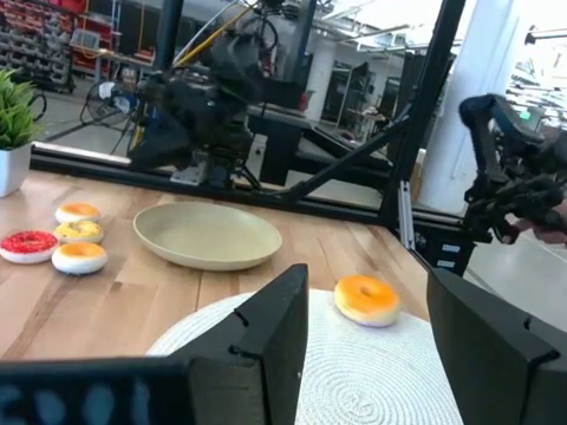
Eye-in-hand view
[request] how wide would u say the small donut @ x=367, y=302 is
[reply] About 7.5 cm.
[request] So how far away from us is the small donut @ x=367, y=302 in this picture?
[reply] About 41.7 cm.
